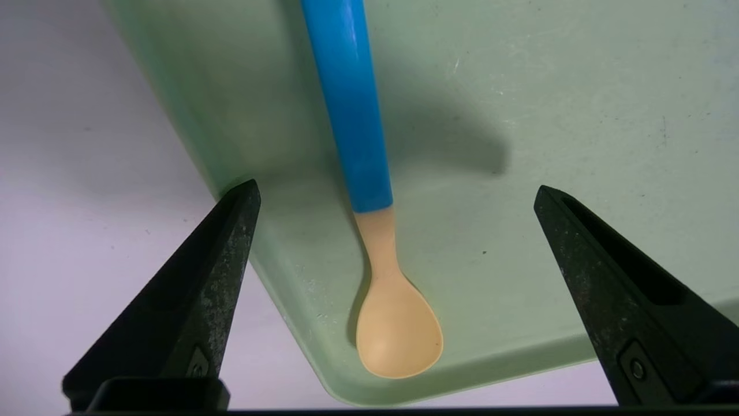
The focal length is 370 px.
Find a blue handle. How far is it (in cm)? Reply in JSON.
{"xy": [335, 16], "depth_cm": 8.9}
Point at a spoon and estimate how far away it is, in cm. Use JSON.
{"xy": [399, 330], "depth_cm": 17.4}
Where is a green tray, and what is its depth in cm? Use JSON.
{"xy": [570, 96], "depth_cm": 12.5}
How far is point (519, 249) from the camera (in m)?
0.162
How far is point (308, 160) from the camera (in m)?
0.129
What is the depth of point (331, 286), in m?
0.163
